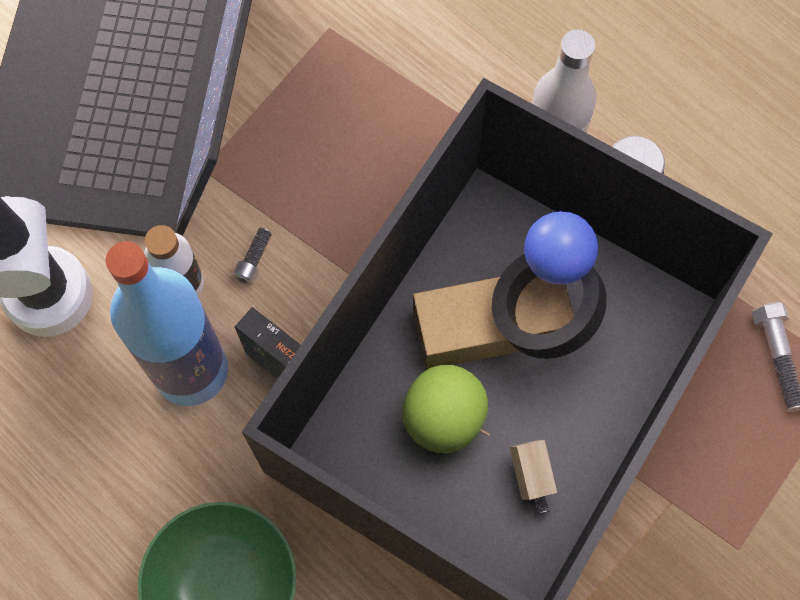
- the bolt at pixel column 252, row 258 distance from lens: 1.2 m
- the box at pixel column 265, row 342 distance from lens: 1.1 m
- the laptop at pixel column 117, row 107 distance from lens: 1.3 m
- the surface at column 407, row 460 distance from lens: 1.2 m
